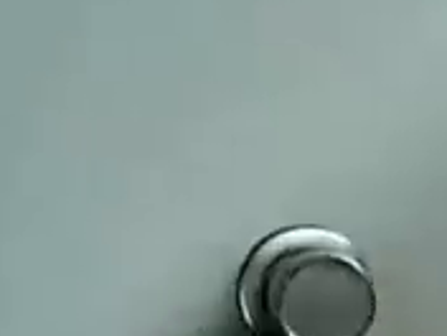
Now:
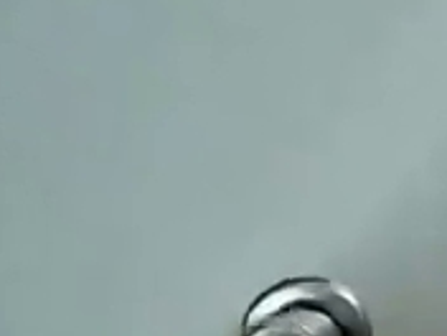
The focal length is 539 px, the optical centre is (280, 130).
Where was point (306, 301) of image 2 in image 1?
[307, 249]
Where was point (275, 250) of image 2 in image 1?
[265, 198]
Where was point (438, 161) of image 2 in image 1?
[439, 132]
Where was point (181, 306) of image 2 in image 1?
[166, 243]
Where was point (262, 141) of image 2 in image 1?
[270, 85]
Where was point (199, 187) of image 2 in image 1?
[199, 122]
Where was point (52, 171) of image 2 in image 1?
[40, 86]
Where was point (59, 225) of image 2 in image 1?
[42, 143]
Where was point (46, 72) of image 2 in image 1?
out of view
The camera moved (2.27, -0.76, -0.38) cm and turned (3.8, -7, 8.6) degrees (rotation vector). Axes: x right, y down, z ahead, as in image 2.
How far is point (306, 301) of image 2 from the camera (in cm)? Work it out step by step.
In image 1: (307, 249)
Lens distortion: too large to triangulate
Estimated depth ≈ 14.8 cm
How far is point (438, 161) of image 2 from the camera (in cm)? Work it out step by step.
In image 1: (439, 132)
Lens distortion: too large to triangulate
Estimated depth ≈ 16.8 cm
